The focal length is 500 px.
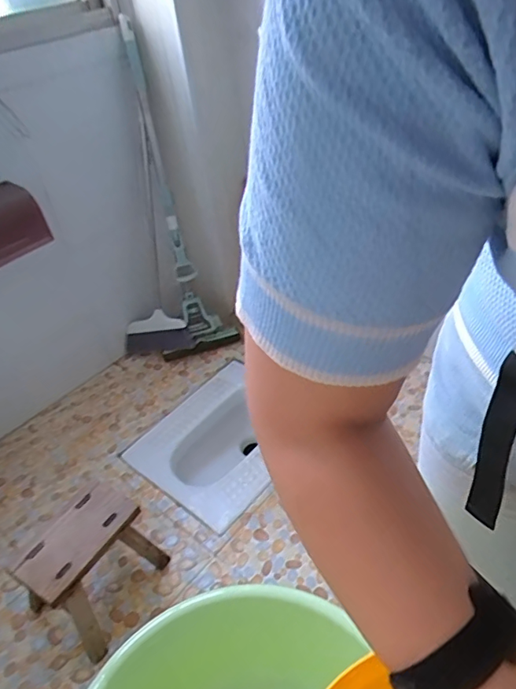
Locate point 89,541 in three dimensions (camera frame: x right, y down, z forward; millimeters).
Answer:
(-350, 408, 1037)

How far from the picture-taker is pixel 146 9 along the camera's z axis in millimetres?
1331

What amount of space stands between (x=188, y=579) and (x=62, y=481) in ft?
1.622

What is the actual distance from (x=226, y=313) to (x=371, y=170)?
171.7 centimetres

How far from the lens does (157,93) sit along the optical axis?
4.696 ft

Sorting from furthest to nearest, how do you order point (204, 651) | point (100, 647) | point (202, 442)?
point (202, 442), point (100, 647), point (204, 651)

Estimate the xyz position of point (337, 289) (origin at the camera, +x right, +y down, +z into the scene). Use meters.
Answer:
(0.032, -0.022, 0.203)

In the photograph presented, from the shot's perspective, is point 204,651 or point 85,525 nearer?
point 204,651

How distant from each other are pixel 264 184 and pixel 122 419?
1525mm

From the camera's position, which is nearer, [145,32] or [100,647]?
[100,647]

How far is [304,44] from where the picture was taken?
0.529 ft

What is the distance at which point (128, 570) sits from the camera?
3.981ft

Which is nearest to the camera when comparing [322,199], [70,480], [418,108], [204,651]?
[418,108]

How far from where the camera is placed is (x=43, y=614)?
3.649 feet

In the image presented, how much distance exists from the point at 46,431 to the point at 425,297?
162.8 cm

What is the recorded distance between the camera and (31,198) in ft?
4.480

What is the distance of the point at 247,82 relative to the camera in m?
1.349

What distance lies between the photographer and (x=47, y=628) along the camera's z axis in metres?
1.083

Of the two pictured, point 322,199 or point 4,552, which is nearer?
point 322,199

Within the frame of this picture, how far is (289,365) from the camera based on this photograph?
239mm

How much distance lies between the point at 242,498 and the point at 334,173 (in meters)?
1.262

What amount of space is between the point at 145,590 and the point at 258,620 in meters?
0.303

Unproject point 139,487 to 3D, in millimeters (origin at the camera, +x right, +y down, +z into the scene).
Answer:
(-330, 399, 1394)
